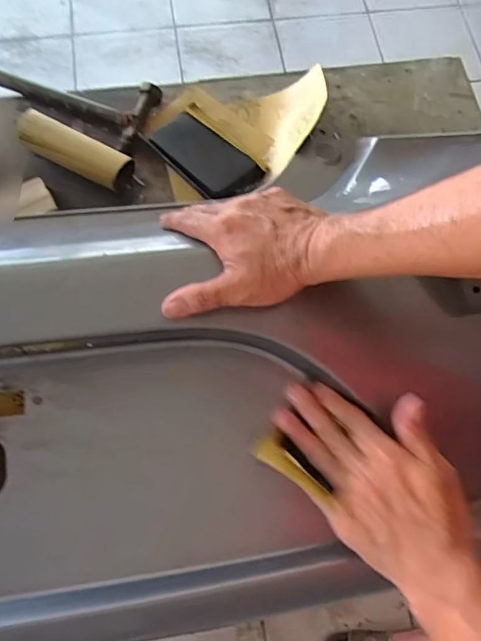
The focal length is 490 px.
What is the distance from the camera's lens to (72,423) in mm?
445

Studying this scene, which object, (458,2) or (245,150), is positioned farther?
(458,2)

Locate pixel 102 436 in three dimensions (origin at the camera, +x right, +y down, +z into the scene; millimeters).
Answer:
(-125, 106, 446)

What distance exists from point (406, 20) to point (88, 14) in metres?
0.95

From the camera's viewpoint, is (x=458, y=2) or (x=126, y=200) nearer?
(x=126, y=200)

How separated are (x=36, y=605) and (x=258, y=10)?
5.346 feet

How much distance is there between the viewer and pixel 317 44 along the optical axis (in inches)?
55.62

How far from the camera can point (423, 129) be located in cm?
64.4

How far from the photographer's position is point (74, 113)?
2.047 ft

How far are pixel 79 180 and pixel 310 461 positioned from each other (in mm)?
426

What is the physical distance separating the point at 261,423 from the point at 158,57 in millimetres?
1336

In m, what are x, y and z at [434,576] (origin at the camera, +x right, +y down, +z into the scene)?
(0.140, 0.184, 0.355)

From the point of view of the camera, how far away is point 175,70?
1.43 metres

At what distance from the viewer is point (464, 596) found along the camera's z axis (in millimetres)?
340

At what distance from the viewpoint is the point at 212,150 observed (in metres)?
0.60

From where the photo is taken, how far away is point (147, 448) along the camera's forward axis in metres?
0.45

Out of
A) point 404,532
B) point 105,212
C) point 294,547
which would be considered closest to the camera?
point 404,532

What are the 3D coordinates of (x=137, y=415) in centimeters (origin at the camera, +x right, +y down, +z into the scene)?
(-9.4, 8.7, 45.1)

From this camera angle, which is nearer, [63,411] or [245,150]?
[63,411]

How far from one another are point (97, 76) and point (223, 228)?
1.24 meters

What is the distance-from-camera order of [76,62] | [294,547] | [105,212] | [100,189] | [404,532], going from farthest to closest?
1. [76,62]
2. [100,189]
3. [105,212]
4. [294,547]
5. [404,532]

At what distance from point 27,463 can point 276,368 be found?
0.778ft

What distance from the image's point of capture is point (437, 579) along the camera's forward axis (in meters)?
0.35
